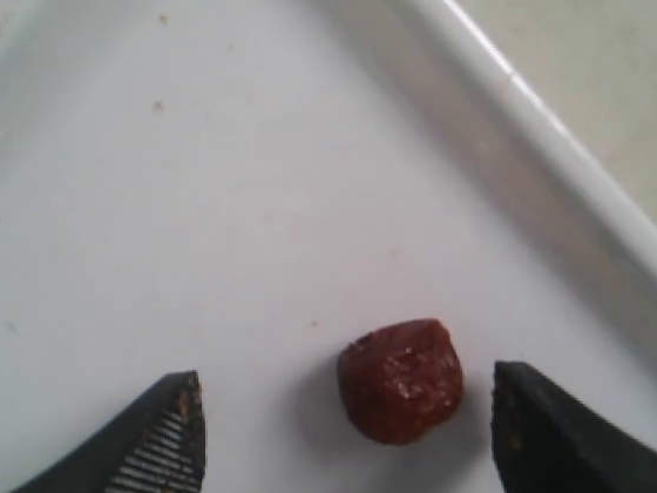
Input: Estimate how far the tray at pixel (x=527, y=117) sits to the left or right of the gripper tips. Use metres. Round it. Format: JSON Use signs: + is right.
Output: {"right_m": 0.04}
Input: How much lateral travel brings the tool tip in line with the loose date, in metres? Round it. Format: JSON Count right as positive.
Output: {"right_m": 0.01}
